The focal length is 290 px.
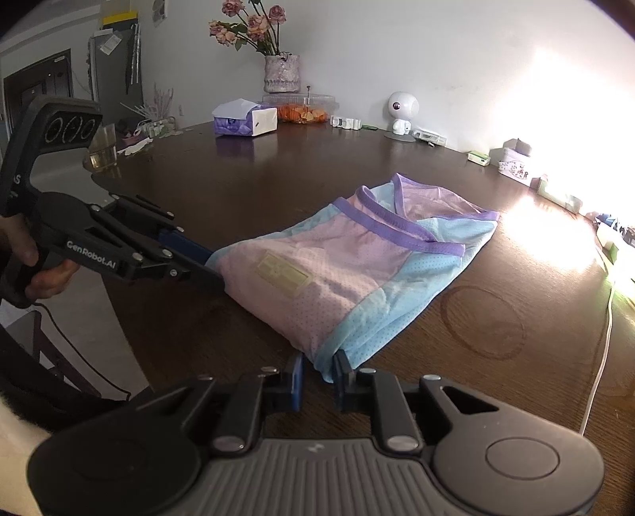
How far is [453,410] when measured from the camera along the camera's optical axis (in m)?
0.066

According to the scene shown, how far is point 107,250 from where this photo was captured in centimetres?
13.4

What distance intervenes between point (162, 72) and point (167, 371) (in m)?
2.774

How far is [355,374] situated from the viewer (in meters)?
0.105

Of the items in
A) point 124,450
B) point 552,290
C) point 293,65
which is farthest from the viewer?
point 293,65

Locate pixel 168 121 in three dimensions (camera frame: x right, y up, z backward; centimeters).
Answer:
(-116.1, 130.3, -183.4)

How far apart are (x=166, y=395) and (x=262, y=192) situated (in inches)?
13.42

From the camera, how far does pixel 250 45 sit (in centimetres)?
102.6

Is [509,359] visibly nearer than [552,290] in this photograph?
Yes

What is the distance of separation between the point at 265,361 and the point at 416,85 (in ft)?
2.729

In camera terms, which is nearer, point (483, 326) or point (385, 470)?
point (385, 470)

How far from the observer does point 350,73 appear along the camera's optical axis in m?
0.767

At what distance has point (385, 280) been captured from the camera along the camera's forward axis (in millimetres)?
200

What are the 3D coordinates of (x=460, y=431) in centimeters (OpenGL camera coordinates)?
(3.3, -3.3, -5.7)

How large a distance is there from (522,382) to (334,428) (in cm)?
13.6

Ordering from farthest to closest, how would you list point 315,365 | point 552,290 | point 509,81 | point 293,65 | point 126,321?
point 293,65 > point 509,81 > point 552,290 > point 126,321 > point 315,365

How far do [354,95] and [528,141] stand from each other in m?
0.555

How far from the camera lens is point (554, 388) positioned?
15.4 centimetres

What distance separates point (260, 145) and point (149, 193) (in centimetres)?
28.2

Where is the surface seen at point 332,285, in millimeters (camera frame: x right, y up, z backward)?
(9, 1, -171)

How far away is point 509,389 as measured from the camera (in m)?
0.158

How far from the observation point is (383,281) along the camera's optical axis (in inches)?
7.80

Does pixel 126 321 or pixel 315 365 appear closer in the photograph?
pixel 315 365
